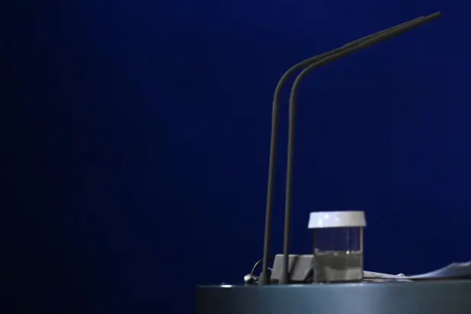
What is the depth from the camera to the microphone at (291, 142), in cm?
893.0
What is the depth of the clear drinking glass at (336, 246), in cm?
886.2
